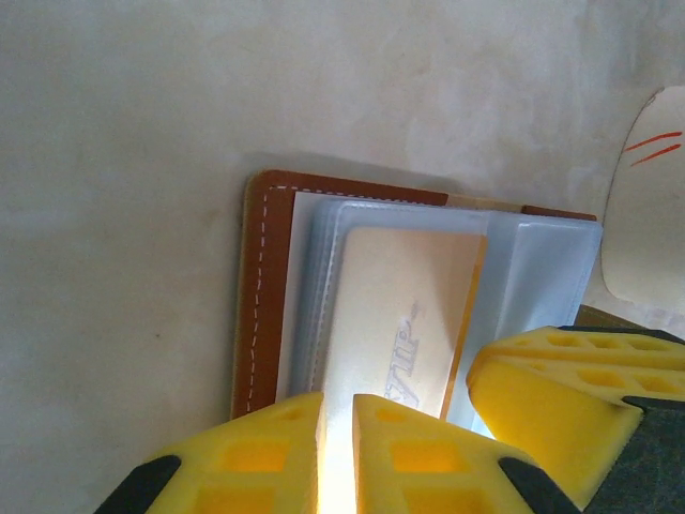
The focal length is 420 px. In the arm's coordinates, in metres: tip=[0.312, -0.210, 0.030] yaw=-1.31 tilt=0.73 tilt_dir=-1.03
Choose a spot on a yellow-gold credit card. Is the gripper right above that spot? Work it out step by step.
Yellow-gold credit card: pixel (401, 311)
Going straight down, the gripper lands at: (327, 406)
Offset right in the picture ≈ 0.022 m
Offset up in the picture ≈ 0.018 m
Picture right, in the arm's axes = (cos(yaw), sin(yaw)) = (cos(-1.31), sin(-1.31)) = (0.258, -0.966)
Picture up, in the arm's axes = (-sin(yaw), cos(yaw)) = (0.966, 0.258)
Move = offset right × picture right + offset up × picture up = 0.022 × (0.258, -0.966) + 0.018 × (0.966, 0.258) = (0.023, -0.017) m
Target = tip + move = (0.312, -0.210) + (0.023, -0.017) = (0.335, -0.227) m
Length of the move = √(0.023² + (-0.017)²) = 0.029 m
Lined up (within 0.02 m)? 0.029 ≥ 0.02, so no
